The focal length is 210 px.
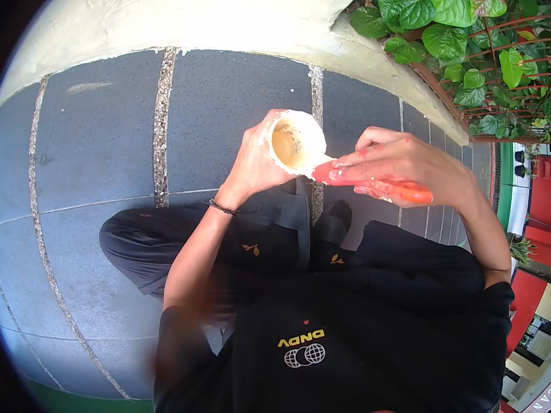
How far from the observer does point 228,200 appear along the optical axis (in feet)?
1.01

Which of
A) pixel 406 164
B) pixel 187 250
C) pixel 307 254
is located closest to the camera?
pixel 406 164

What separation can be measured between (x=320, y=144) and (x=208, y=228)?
0.21 m

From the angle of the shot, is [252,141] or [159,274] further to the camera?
[159,274]

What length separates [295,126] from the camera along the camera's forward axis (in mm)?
313

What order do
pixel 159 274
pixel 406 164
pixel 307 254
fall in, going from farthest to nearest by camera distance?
1. pixel 307 254
2. pixel 159 274
3. pixel 406 164

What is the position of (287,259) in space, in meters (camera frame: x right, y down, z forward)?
(0.029, 0.133, 0.518)

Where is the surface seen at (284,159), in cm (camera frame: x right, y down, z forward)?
(1.6, -8.3, 36.6)

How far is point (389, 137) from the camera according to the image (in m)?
0.19

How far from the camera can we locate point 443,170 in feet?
0.51

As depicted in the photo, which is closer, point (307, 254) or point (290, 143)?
point (290, 143)

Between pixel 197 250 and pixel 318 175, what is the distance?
0.690 feet

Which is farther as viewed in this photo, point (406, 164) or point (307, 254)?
point (307, 254)

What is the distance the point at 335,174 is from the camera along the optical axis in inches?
8.54

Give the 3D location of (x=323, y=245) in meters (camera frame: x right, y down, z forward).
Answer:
(0.132, 0.110, 0.574)

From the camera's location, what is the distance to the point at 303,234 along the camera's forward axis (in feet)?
1.66

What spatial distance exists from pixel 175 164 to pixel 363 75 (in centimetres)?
63.2

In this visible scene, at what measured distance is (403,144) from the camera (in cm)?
16.6

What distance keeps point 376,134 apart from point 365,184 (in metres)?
0.06

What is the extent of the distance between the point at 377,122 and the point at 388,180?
61.3 centimetres

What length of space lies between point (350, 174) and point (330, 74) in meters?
0.53

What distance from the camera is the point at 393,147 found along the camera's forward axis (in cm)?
17.7

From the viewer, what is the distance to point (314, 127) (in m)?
0.30
